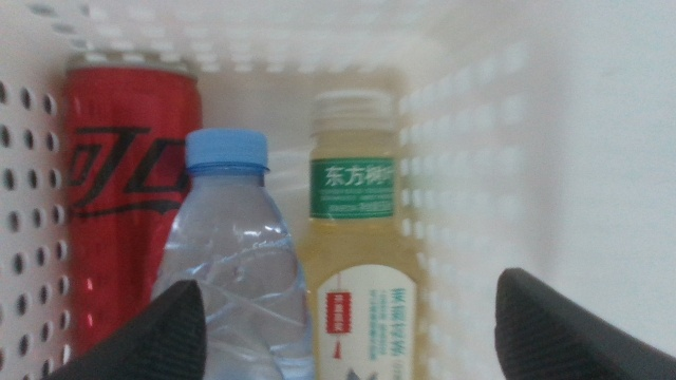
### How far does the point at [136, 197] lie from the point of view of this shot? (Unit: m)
In camera coordinates, the point at [136, 197] has a depth of 0.22 m.

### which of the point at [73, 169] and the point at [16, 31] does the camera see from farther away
Of the point at [73, 169] and the point at [16, 31], the more remote from the camera is the point at [73, 169].

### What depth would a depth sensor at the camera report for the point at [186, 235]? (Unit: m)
The camera is separated from the point at [186, 235] by 0.18 m.

